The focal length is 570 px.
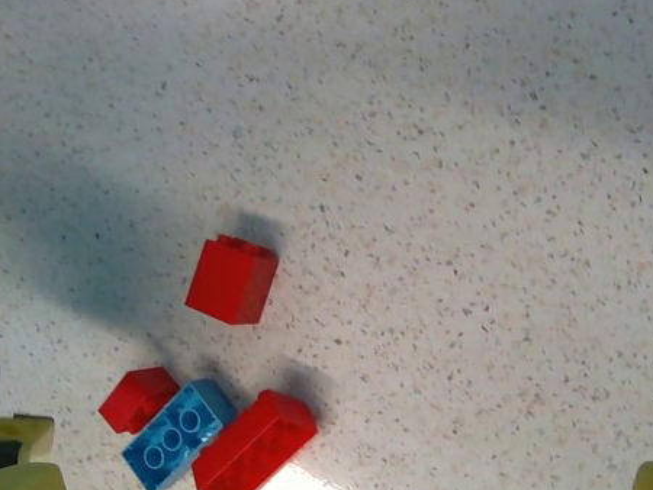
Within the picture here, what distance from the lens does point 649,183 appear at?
0.868 feet

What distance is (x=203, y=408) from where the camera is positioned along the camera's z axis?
0.311 meters

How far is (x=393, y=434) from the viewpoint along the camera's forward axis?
0.292 metres

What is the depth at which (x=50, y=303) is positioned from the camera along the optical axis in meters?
0.379

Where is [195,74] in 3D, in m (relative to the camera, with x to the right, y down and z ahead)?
(-0.081, -0.105, 0.359)

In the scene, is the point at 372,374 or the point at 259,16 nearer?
the point at 372,374

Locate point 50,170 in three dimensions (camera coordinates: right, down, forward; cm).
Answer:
(-18.7, -5.0, 39.1)

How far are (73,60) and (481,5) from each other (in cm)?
26.9

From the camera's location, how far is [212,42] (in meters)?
0.357

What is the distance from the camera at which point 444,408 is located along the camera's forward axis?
0.934ft

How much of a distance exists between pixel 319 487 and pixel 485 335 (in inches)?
4.82

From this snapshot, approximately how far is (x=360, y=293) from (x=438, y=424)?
79 millimetres

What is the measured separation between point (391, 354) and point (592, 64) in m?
0.176

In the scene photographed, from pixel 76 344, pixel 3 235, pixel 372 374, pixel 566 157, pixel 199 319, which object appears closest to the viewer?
pixel 566 157

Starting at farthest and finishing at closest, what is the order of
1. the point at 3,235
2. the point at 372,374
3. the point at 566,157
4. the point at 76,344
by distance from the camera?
the point at 3,235, the point at 76,344, the point at 372,374, the point at 566,157

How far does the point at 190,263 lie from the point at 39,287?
0.119m

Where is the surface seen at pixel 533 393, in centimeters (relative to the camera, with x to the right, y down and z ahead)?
(10.1, 7.3, 27.1)

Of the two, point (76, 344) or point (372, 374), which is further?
point (76, 344)

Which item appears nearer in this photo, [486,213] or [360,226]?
[486,213]

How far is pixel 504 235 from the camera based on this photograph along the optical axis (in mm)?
284

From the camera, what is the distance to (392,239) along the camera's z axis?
30.4 cm

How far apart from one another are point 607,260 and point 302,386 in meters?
0.170

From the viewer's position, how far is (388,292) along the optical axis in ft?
0.989
